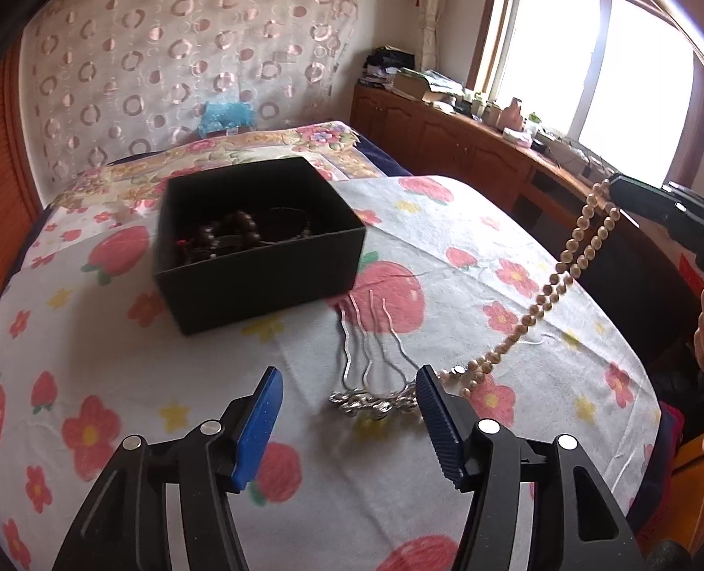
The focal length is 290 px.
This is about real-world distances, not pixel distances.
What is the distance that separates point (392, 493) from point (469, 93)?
200.9 cm

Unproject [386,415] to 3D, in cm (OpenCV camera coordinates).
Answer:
(1.9, 7.2, 14.6)

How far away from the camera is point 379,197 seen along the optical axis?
32.3 cm

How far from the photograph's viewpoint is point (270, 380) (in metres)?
0.102

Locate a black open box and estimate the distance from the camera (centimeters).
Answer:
(258, 254), 14.6 centimeters

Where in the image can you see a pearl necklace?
(566, 256)

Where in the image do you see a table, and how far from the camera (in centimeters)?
[120, 356], 13.8 centimeters

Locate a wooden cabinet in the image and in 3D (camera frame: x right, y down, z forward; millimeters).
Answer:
(466, 139), at (593, -767, 1252)

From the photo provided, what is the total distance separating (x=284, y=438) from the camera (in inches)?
5.11

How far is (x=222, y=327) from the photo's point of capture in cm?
17.1

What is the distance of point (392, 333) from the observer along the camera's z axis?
189 mm

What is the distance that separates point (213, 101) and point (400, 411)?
206.7cm

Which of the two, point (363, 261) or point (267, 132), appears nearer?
point (363, 261)

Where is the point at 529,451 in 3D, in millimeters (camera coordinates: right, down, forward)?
(54, 49, 62)

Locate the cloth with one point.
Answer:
[520,390]

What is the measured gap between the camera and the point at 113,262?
193 millimetres

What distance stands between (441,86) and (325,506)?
1.862 m

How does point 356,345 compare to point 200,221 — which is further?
point 200,221

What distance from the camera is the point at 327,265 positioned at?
17.7cm

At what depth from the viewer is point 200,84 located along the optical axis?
4.264 feet

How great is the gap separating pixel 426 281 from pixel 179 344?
0.634 feet

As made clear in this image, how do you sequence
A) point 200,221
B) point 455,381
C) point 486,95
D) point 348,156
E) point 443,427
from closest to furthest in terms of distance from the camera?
1. point 443,427
2. point 455,381
3. point 200,221
4. point 348,156
5. point 486,95
